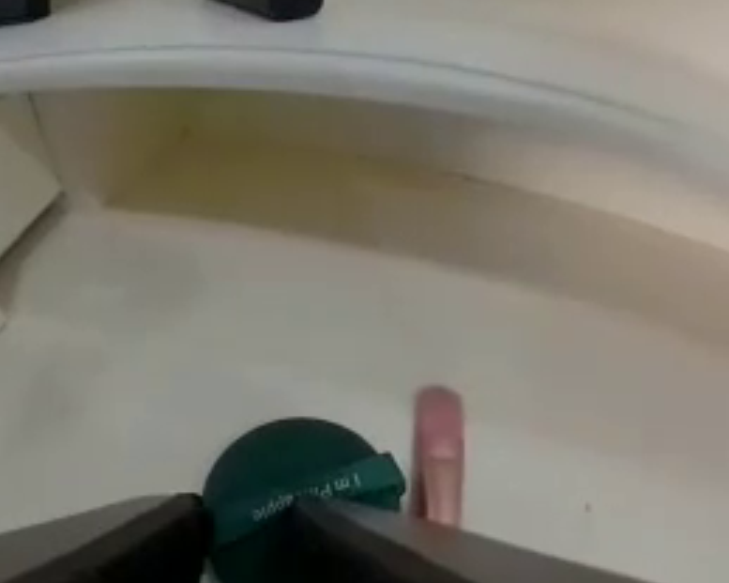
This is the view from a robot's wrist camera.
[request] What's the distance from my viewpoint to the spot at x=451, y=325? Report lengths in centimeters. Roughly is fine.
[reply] 17
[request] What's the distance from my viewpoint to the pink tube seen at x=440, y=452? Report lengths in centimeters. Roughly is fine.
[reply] 13
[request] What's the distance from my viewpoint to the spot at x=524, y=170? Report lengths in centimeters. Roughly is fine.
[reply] 23
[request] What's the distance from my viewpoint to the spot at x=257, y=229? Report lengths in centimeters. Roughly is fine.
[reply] 19
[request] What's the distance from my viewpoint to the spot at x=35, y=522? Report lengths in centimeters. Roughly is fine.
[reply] 9
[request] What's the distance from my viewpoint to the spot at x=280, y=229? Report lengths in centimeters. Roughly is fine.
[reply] 19
